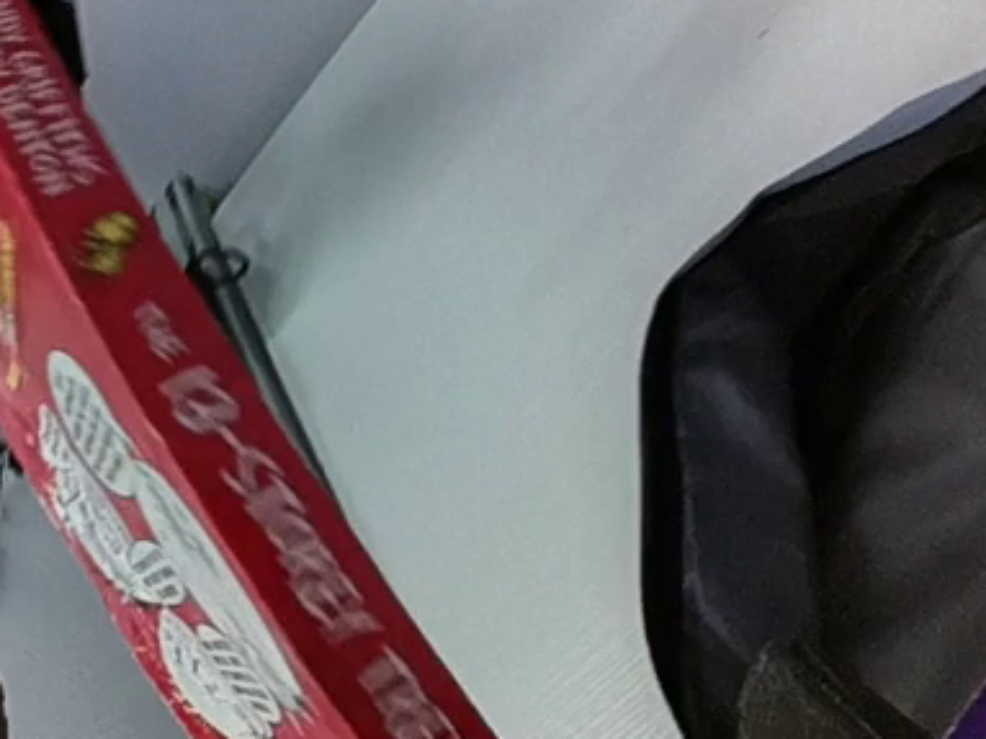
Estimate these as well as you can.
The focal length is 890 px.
Q: For the gripper to line up with the red book at pixel (130, 431), what vertical move in the end effector's frame is needed?
A: up: 1.1cm
Q: How far do the fingertips need to slide left or right to match up with the red book at pixel (130, 431)?
A: left: 3.8cm
Q: Guess how far the red book at pixel (130, 431) is from the lens.
A: 12.1cm
